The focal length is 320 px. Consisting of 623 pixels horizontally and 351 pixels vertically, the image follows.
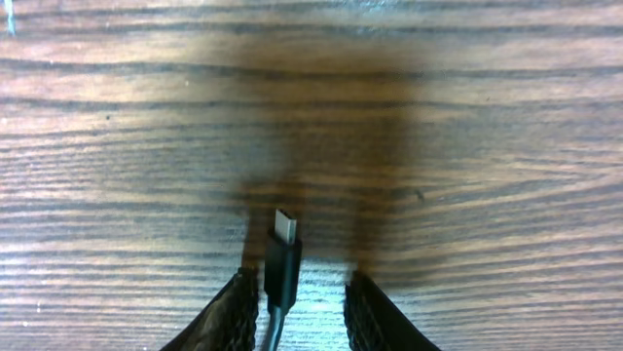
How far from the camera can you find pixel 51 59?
0.079m

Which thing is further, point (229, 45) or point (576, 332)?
point (576, 332)

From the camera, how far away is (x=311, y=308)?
0.099 m

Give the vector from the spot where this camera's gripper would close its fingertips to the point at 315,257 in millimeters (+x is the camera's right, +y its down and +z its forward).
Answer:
(2, -10, -1)

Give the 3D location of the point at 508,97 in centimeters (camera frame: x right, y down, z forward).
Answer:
(4.9, -1.9, 7.6)

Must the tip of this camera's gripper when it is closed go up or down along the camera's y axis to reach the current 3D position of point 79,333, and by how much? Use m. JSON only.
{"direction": "down", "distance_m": 0.020}

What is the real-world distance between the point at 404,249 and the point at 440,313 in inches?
1.03

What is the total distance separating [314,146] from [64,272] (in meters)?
0.090

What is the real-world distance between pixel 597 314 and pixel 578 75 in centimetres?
7.3

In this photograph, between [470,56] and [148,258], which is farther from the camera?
[148,258]

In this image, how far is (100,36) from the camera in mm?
76

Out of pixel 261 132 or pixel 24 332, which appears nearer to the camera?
pixel 261 132

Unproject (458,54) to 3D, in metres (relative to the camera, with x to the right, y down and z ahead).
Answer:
(0.035, -0.028, 0.074)

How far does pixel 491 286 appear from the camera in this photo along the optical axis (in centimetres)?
9.4

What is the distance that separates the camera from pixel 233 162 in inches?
3.35

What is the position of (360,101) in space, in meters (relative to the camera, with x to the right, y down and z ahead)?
(0.013, -0.018, 0.078)

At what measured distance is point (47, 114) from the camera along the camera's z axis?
0.273ft

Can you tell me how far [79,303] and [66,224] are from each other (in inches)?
1.15

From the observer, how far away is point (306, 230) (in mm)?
91

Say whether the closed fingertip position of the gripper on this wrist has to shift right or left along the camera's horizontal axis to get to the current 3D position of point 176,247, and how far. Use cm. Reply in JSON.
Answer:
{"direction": "left", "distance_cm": 3.9}

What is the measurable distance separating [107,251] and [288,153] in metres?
0.065

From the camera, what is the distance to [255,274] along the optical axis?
0.096m

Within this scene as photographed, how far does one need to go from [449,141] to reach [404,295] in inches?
1.91

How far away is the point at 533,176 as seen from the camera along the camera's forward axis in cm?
8.2

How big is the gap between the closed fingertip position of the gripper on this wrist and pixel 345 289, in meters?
0.011
